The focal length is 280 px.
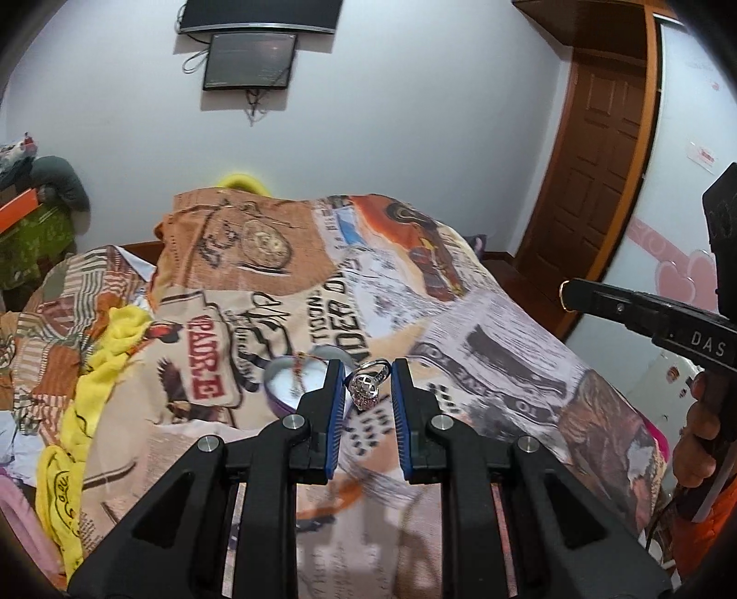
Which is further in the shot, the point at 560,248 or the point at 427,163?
the point at 560,248

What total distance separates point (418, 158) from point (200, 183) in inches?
46.30

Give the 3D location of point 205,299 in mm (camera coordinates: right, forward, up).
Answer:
(-295, 447, -4)

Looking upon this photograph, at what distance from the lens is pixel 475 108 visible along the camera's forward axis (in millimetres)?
1345

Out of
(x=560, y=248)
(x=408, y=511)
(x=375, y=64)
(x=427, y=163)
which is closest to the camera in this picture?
(x=408, y=511)

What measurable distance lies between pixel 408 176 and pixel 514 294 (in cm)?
108.6

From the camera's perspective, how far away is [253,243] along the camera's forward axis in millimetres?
547

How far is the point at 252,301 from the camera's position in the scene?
1.568 ft

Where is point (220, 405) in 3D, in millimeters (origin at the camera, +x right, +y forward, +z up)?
(-157, 253, -114)

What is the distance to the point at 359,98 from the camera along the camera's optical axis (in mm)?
1143

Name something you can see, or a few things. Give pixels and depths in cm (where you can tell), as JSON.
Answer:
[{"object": "bed", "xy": [498, 341], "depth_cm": 38.8}, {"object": "silver ring", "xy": [365, 386]}]

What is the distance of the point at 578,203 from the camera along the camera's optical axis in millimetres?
1486

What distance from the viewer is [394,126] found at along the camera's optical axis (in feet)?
4.239

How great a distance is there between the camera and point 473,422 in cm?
24.0

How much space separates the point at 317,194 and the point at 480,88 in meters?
1.189

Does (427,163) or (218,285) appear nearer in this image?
(218,285)

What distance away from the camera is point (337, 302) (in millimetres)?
415

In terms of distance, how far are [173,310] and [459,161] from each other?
1681 millimetres
